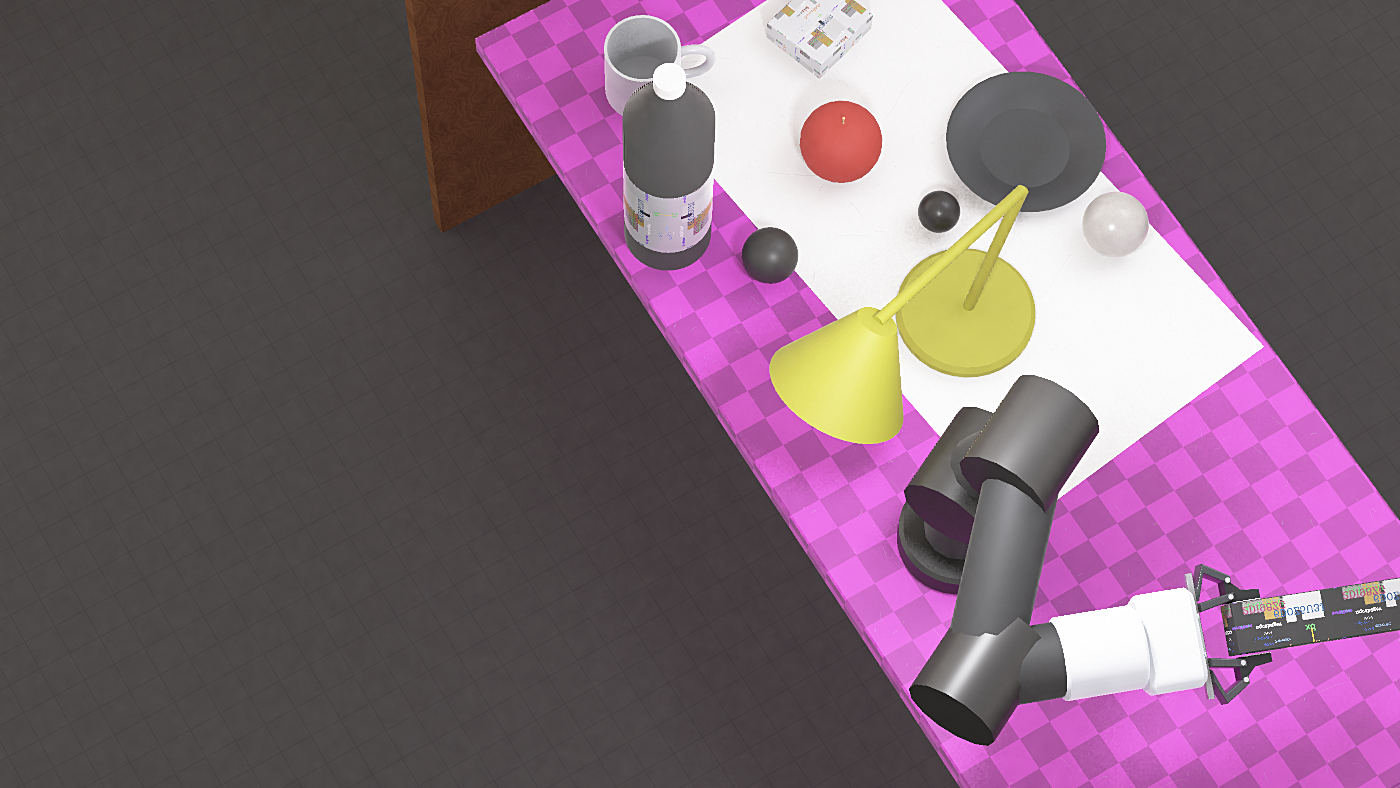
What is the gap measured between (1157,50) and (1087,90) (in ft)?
0.361

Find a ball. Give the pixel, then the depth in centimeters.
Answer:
(770, 255), 314.7 centimeters

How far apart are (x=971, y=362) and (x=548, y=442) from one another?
2.729 ft

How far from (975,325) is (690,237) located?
0.296 metres

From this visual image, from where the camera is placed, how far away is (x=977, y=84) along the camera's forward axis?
3.271 meters

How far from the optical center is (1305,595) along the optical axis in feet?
9.235

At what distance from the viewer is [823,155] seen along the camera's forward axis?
318.6cm

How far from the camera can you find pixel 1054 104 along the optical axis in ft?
10.738

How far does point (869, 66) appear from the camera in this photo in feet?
10.825

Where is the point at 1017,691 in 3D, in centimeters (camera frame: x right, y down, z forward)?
(27.6, 25.8, 276.9)

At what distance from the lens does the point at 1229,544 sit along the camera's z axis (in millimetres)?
3086

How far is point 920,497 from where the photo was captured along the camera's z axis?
2919 millimetres

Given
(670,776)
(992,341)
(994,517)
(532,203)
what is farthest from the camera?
(532,203)

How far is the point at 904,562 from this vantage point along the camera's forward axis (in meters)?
3.065

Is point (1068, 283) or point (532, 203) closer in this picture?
point (1068, 283)

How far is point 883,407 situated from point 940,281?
0.284 metres

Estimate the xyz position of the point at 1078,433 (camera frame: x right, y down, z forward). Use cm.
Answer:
(33.1, 3.5, 278.6)

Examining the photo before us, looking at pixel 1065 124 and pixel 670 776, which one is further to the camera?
pixel 670 776
